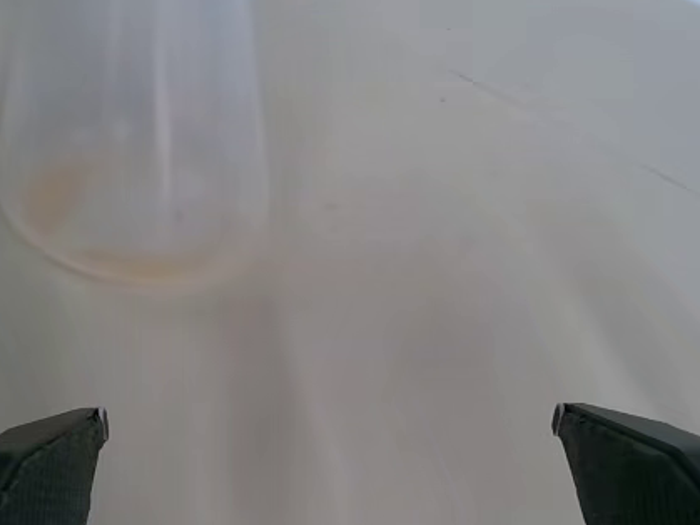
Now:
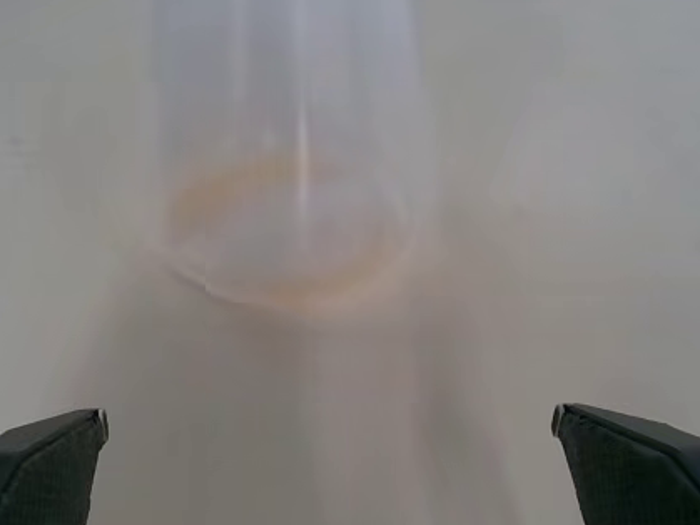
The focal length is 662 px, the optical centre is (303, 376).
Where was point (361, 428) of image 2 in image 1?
[220, 415]
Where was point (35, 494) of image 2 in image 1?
on the gripper
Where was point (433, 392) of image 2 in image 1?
[278, 379]
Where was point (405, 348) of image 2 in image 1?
[250, 342]
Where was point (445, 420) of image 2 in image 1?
[290, 403]
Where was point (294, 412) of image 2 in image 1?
[159, 404]
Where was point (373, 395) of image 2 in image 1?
[227, 385]
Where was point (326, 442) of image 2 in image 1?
[191, 429]
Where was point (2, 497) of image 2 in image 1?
on the gripper
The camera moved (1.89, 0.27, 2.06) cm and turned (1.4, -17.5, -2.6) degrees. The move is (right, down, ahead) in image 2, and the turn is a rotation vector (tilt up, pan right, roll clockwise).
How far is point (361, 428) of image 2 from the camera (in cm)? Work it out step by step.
Same point in image 1: (220, 415)
Lens distortion: small
Without the rotation = (220, 415) rotated by (-1.4, 17.5, 2.6) degrees = (422, 433)
Disparity in x = 422 - 361 = 61 px
Pixels from centre = 422 - 303 = 119 px
Depth = (focal length × move right - pixels from centre × move ahead) / disparity = (662 × 1.89 - 119 × 2.06) / 61 = (1251.18 - 245.14) / 61 = 1006.04 / 61 = 16.5 cm
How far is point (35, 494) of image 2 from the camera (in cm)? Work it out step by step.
Same point in image 1: it moves with the camera, so can't triangulate
Estimated depth ≈ 7.5 cm
